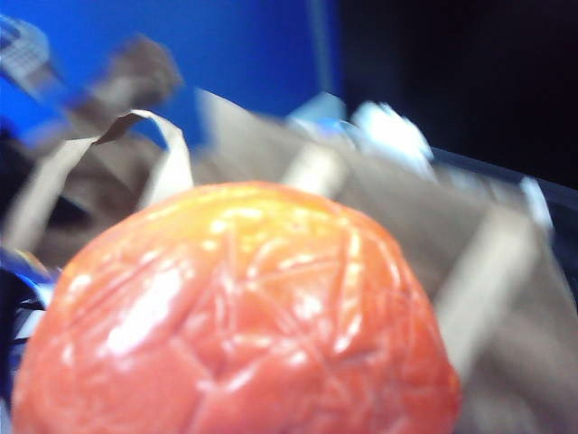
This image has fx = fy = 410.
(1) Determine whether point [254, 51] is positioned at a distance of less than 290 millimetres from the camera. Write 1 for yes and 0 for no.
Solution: 0
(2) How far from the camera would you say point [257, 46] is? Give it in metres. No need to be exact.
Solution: 0.64 metres
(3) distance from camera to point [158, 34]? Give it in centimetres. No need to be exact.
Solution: 53 centimetres
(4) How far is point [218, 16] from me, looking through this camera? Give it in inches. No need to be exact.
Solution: 22 inches
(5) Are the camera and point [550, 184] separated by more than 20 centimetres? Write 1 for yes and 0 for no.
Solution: 1
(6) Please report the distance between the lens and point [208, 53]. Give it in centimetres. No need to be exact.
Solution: 59 centimetres
